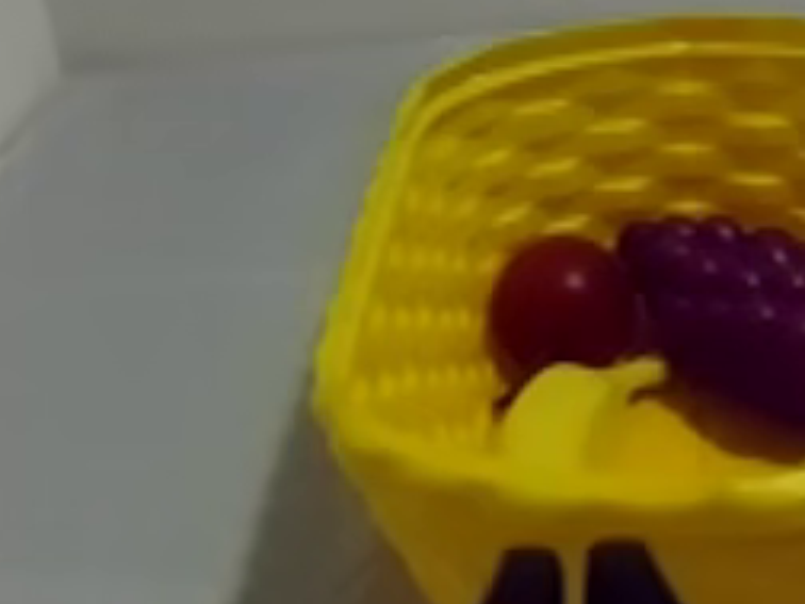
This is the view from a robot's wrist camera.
If you pull the banana toward the centre of the photo, on which side of it are you, left or right?
left
If the camera wanted to lean toward the banana, which way would it lean, left or right?
right
